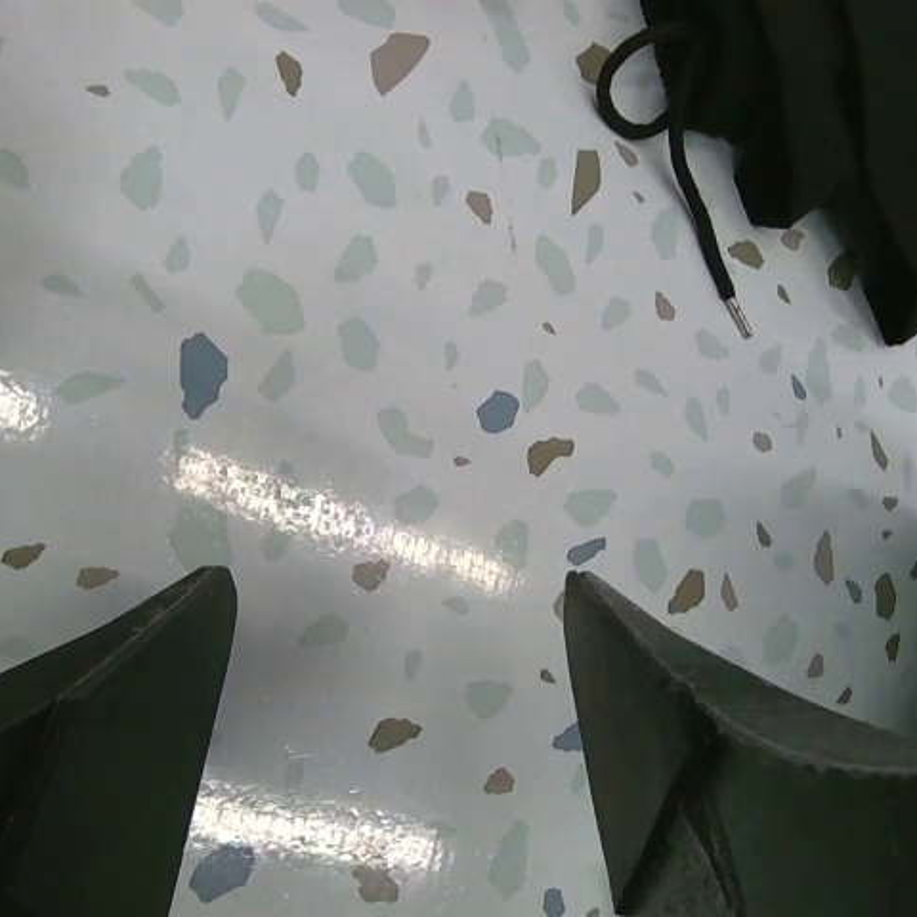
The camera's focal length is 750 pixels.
Query: Hit the black garment at (x=877, y=113) from its right side, as seen in the image: would it move toward the picture's middle?
Result: yes
Query: Which side edge, right or left, could the drawstring at (x=675, y=115) reach with the shorter sideways trip?
Result: right
Query: If the gripper's shell got scuffed by the drawstring at (x=675, y=115), which side, left or right in the camera's view, would the scuff most likely be on?
Result: right
